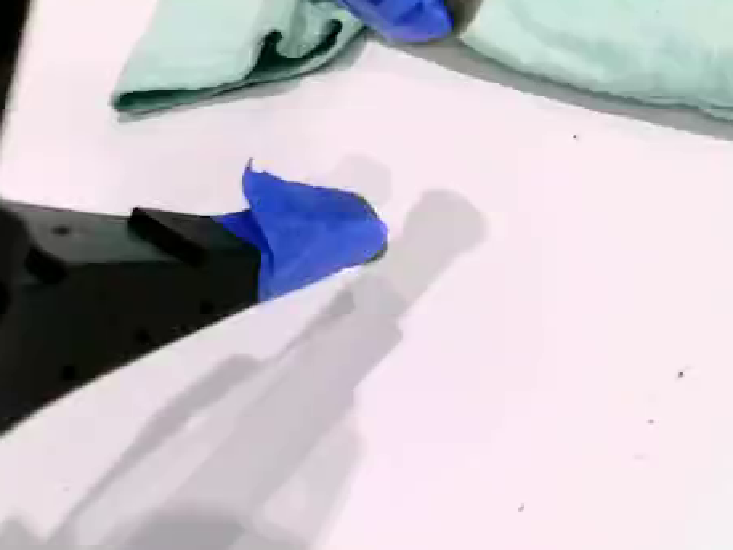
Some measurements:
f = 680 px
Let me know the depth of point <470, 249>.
0.156 m.
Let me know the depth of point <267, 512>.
0.139 m.
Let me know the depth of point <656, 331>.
0.131 m.
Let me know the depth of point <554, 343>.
0.136 m.
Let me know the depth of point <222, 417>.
0.154 m.
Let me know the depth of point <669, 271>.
0.136 m.
